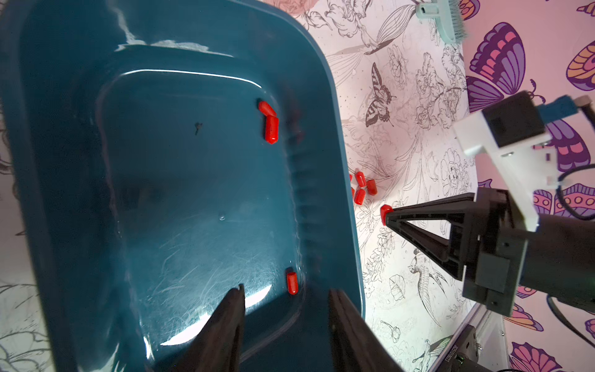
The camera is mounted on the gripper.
nearer to lens (the spot at (x=407, y=338) / the spot at (x=348, y=250))	The spot at (x=348, y=250)
farther from camera (the spot at (x=106, y=97) vs the spot at (x=259, y=311))	The spot at (x=259, y=311)
depth at the spot at (x=258, y=125)	188 millimeters
